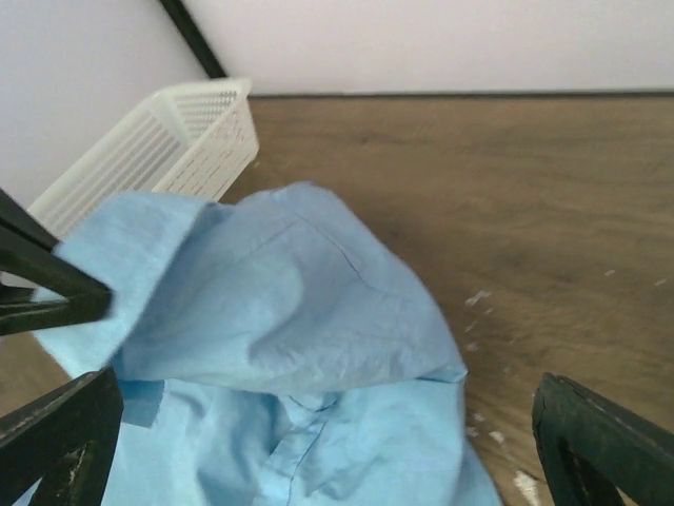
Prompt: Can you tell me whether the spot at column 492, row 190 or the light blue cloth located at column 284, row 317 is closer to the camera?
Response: the light blue cloth located at column 284, row 317

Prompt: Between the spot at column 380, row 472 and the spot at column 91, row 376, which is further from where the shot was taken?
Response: the spot at column 380, row 472

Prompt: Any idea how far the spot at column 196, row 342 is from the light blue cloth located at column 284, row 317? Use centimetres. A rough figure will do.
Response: 5 centimetres

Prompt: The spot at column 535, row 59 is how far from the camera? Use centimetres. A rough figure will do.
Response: 50 centimetres

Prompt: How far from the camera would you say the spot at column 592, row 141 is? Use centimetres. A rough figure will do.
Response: 42 centimetres

